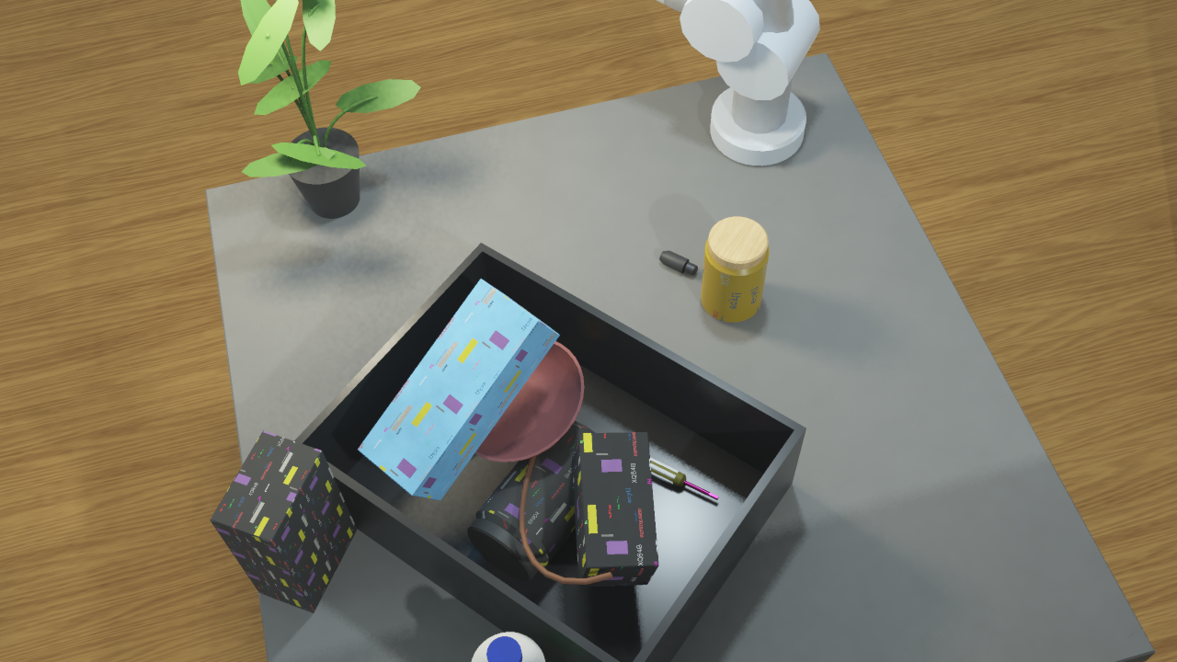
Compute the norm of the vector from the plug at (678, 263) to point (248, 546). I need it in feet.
Straight line: 1.9 feet.
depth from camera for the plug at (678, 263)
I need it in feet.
4.6 feet.
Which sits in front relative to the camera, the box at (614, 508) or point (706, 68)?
The box at (614, 508), by the look of it.
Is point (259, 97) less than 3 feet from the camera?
no
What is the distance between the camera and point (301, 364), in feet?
Approximately 4.5 feet.
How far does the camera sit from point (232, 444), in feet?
Somewhere near 6.7 feet.
